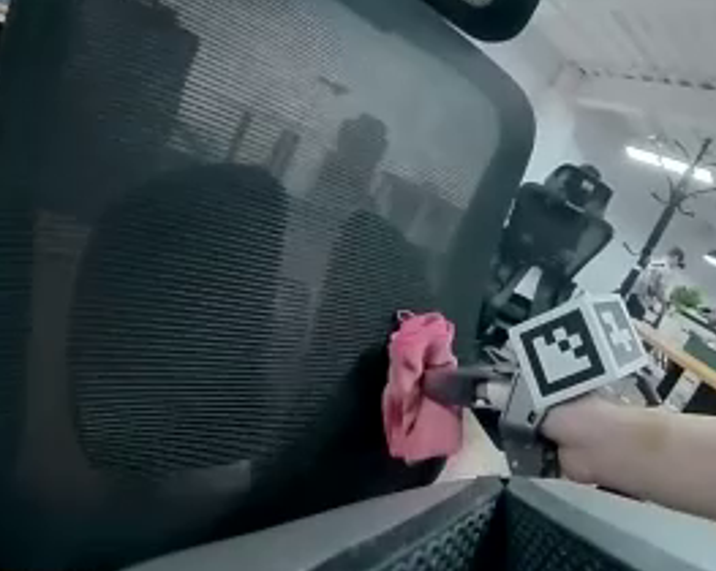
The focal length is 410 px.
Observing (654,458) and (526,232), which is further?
(526,232)

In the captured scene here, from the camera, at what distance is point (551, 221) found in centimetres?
171.7

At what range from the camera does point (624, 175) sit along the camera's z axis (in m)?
3.983

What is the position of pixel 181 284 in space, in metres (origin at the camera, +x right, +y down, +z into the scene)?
(-0.118, -0.001, 0.284)

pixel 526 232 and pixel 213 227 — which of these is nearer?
pixel 213 227

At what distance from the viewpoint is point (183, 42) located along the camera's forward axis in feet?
0.859

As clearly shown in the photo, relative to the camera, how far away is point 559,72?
3986 millimetres

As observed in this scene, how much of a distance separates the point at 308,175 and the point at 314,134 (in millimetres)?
33

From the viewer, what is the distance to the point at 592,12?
8.423ft

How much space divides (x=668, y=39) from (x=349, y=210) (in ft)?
12.488

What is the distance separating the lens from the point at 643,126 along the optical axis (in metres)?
3.701

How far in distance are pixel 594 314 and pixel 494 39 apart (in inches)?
13.71

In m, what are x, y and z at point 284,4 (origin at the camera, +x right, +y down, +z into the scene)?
(-0.068, -0.214, 0.296)

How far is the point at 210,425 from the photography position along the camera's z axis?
30.6cm

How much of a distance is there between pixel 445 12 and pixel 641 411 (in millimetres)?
435

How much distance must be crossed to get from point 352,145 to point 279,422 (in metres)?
0.236

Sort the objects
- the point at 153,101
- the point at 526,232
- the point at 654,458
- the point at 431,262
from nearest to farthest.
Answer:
the point at 654,458
the point at 153,101
the point at 431,262
the point at 526,232

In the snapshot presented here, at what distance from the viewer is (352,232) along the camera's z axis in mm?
361

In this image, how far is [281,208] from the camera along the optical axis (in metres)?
0.320

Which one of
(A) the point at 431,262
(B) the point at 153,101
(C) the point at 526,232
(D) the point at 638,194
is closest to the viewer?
(B) the point at 153,101

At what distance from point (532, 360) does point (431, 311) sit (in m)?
0.163

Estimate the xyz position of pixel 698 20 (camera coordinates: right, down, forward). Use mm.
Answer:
(2310, -2033, 1995)

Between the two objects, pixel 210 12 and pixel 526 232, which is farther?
pixel 526 232
